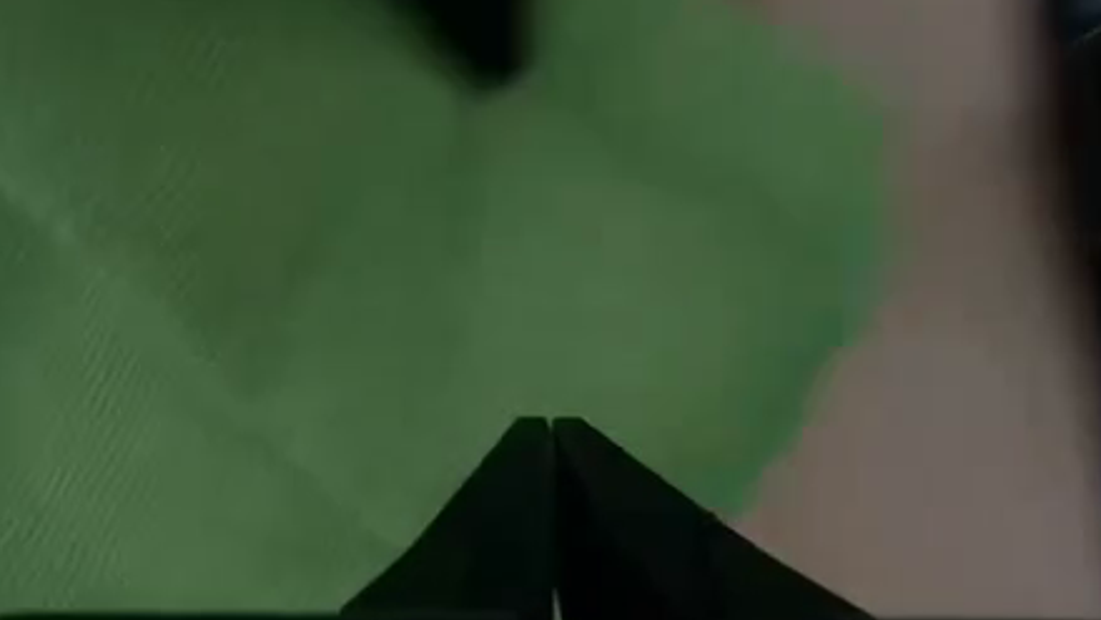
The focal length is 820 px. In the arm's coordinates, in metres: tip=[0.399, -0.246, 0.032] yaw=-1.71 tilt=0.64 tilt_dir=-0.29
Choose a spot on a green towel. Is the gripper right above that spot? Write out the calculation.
Green towel: pixel (272, 257)
Going straight down, the gripper lands at: (519, 487)
Error right in the picture ≈ -0.046 m
Error up in the picture ≈ 0.041 m
Picture right, in the arm's axes = (cos(yaw), sin(yaw)) = (cos(-1.71), sin(-1.71)) = (-0.139, -0.990)
Picture up, in the arm's axes = (-sin(yaw), cos(yaw)) = (0.990, -0.139)
Move = error right · picture right + error up · picture up = -0.046 · (-0.139, -0.990) + 0.041 · (0.990, -0.139) = (0.047, 0.040) m
Target = tip + move = (0.399, -0.246) + (0.047, 0.040) = (0.446, -0.206) m
Length of the move = √(0.047² + 0.040²) = 0.062 m
Lined up (within 0.02 m)? 0.062 ≥ 0.02, so no
